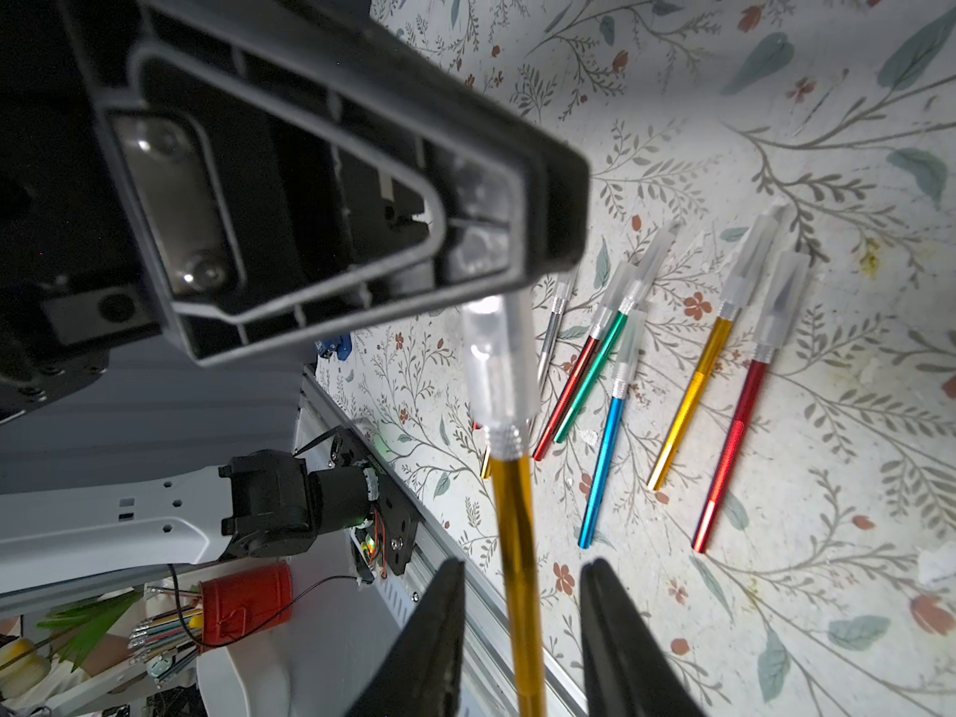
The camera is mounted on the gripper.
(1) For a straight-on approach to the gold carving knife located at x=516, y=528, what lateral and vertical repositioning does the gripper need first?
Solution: The offset is 0.003 m to the left and 0.021 m up.
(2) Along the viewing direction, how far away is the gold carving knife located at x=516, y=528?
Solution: Approximately 0.082 m.
